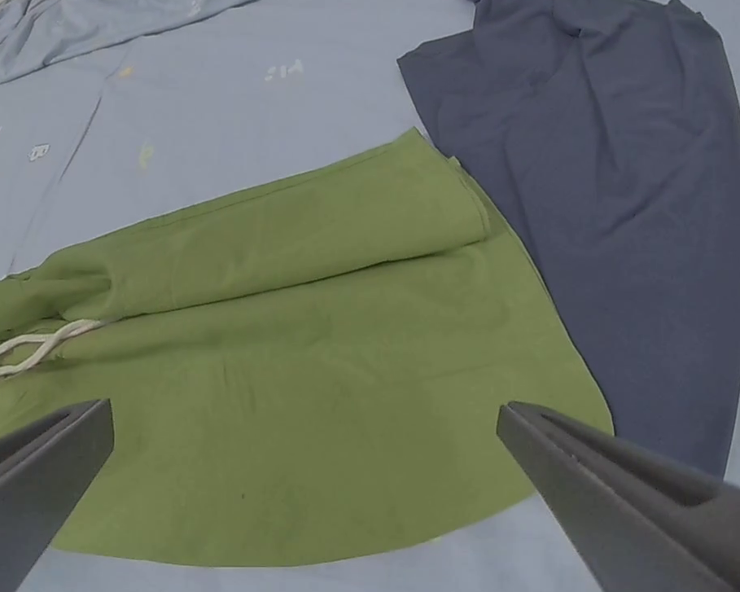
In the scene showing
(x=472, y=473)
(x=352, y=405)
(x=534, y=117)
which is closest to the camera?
(x=472, y=473)

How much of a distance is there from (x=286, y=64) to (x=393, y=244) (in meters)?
0.32

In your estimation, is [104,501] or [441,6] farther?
[441,6]

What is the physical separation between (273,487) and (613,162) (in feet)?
1.16

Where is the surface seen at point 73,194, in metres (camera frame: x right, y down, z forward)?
(-0.361, -0.112, 0.426)

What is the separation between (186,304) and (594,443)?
0.28m

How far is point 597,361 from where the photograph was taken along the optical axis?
0.26 metres

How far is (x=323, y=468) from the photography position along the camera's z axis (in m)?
0.27

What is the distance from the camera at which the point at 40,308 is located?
301 mm

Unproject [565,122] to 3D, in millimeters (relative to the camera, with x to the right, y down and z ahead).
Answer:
(177, -144, 340)

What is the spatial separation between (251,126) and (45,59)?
0.63 metres

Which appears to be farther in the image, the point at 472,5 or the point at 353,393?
the point at 472,5

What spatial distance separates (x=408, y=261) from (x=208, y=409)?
0.18 metres

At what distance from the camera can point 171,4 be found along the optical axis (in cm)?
56.1

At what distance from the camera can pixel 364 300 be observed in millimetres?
299

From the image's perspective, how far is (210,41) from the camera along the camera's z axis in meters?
0.52

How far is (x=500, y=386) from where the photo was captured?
0.26 meters

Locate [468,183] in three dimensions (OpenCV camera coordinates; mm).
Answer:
(77, -84, 316)

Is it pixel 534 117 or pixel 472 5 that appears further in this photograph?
pixel 472 5

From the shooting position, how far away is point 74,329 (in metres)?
0.30

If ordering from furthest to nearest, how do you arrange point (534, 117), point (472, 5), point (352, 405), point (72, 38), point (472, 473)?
point (72, 38)
point (472, 5)
point (534, 117)
point (352, 405)
point (472, 473)

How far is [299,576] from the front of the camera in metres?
0.25
